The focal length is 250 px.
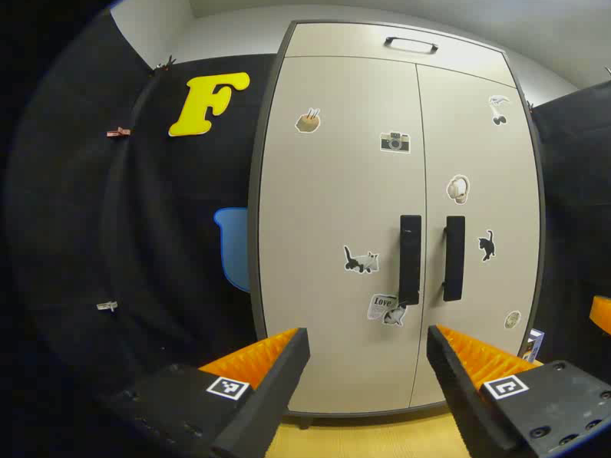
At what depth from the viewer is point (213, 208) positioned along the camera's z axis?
0.761 metres

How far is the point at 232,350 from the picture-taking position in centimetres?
79.0

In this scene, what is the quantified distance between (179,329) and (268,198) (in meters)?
0.785

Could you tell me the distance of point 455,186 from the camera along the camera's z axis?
1.064 ft

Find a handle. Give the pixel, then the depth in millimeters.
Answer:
(411, 44), 331 millimeters

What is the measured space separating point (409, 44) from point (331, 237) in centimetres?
46.9

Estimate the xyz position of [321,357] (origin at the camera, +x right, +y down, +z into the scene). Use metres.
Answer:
(0.013, 0.249, 0.367)

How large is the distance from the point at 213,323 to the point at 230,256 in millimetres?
298

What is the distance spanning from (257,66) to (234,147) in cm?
39.6

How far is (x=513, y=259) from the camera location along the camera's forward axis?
1.015 ft

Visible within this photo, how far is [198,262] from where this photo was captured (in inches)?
30.33

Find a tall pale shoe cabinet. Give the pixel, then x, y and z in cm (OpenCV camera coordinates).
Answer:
(338,189), at (4.7, -6.6, 35.1)

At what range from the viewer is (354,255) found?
350 mm

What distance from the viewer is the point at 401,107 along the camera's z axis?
0.334 m

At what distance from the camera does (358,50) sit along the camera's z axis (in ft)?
1.134

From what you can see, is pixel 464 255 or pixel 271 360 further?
pixel 464 255

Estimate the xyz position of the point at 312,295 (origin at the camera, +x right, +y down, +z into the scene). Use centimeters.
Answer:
(0.7, 11.5, 36.1)

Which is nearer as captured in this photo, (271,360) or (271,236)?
(271,360)

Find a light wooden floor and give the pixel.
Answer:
(368, 449)

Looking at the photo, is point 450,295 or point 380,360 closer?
point 450,295
